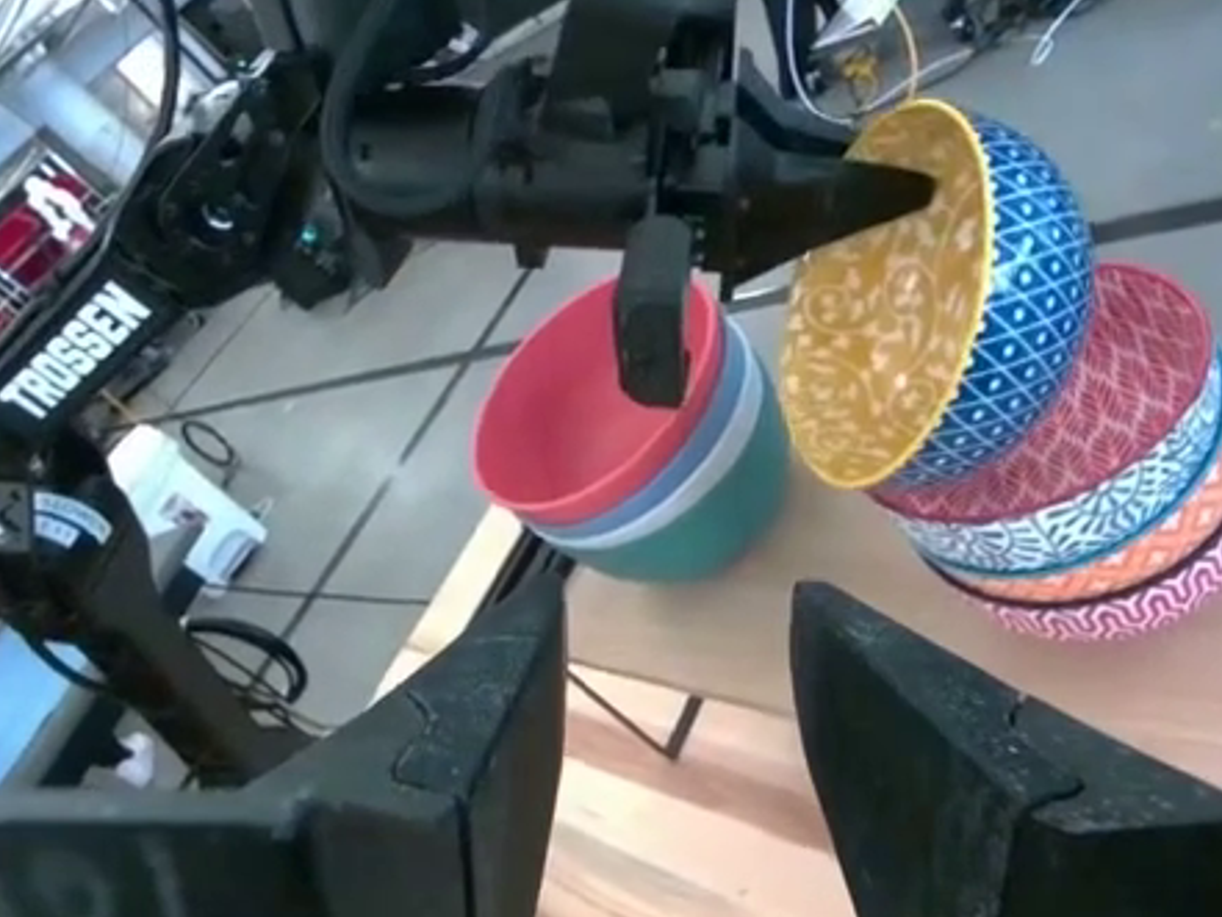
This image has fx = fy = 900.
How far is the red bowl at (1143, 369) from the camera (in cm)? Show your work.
Physical size ≈ 10.2 cm
Edge pixels: (958, 523), (1188, 295)
Apparent size = sqrt((1188 - 958)^2 + (523 - 295)^2) = 324 px
Depth = focal length * physical size / apparent size = 900 * 10.2 / 324 = 28.3 cm
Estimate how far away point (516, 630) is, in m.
0.089
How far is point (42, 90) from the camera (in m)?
5.033
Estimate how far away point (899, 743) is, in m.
0.074
